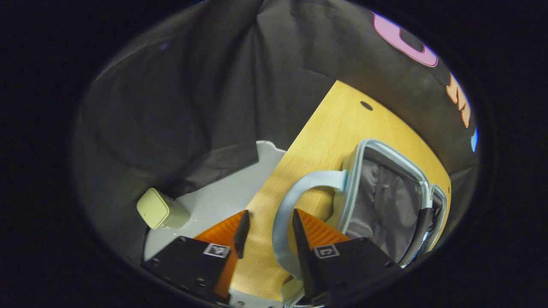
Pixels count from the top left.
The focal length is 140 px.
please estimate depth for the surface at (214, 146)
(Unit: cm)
That's 66.0 cm.
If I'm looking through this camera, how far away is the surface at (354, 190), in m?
Depth: 0.127 m.
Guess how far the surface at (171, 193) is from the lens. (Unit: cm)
Roughly 57.0 cm.
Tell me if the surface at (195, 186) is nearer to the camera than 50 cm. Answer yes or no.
No
